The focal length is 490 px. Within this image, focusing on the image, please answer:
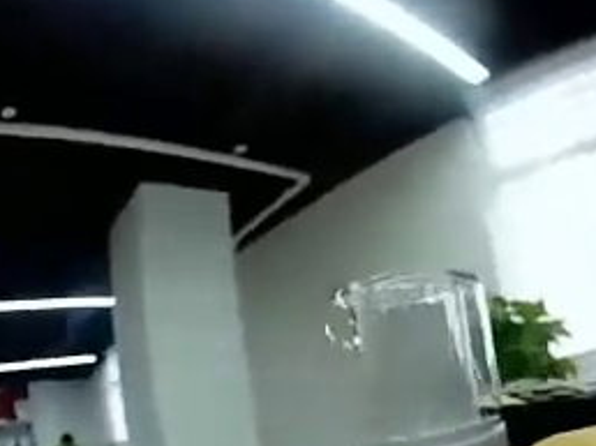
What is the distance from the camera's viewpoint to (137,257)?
3070mm

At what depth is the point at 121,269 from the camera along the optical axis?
3.302 metres

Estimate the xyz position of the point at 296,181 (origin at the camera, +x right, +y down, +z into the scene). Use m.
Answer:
(-0.019, -0.317, 3.764)

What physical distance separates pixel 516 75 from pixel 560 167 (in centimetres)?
72.2

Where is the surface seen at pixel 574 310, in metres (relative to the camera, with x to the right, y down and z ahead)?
(1.412, 0.411, 2.202)

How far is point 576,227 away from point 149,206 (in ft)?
8.519

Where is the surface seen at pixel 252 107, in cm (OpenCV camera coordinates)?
(-32.5, -75.6, 314.6)

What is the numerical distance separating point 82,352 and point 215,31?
15.172 ft

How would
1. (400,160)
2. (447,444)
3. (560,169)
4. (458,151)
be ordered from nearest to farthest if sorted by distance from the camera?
(447,444)
(560,169)
(458,151)
(400,160)

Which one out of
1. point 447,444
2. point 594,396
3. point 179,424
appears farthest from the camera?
point 179,424

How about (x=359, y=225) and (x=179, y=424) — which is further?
(x=359, y=225)

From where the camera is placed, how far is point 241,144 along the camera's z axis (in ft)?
10.721

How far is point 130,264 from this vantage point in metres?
3.170

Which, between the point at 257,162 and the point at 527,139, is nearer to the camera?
the point at 527,139

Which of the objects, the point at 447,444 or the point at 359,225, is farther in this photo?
the point at 359,225

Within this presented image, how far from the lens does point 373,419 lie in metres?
0.078

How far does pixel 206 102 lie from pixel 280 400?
2.369 meters

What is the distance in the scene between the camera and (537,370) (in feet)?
3.125

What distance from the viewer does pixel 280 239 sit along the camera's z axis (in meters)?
4.136

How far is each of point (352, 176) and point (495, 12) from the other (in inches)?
62.41

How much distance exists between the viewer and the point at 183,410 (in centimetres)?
274.1

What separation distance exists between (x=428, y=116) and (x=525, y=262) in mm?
1253

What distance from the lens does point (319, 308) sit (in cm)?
361.9
